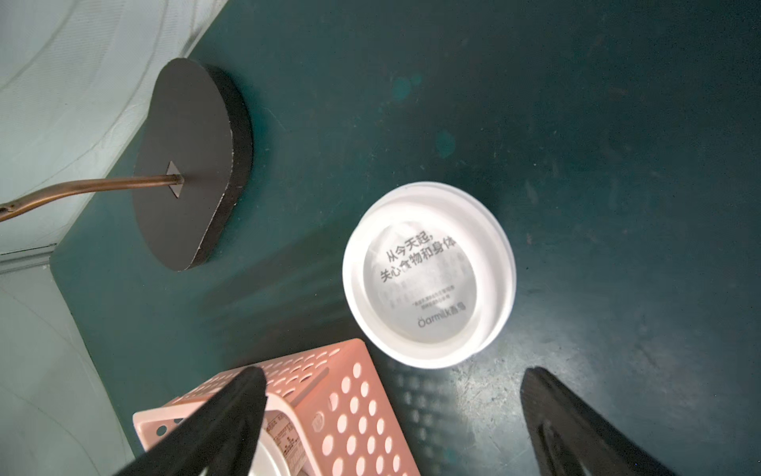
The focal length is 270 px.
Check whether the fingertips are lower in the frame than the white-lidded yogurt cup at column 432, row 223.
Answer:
Yes
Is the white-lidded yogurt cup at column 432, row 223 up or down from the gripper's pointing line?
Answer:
Up
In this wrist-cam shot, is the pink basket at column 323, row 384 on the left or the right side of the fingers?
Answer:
Left
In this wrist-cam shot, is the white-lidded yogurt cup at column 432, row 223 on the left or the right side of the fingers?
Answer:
Right
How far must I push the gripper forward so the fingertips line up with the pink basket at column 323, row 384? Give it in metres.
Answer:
~0.049 metres
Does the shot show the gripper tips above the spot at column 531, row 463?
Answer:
Yes
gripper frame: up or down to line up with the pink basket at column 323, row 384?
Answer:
Down
